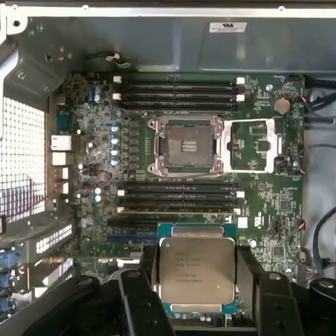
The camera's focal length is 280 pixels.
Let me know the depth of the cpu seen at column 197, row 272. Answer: Maybe 155 mm.
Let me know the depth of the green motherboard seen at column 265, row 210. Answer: Maybe 346 mm.
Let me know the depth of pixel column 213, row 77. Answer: Maybe 344 mm.
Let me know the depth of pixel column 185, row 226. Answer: Maybe 161 mm.
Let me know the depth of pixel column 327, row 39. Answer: Maybe 241 mm.
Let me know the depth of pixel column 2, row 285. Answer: Maybe 236 mm.
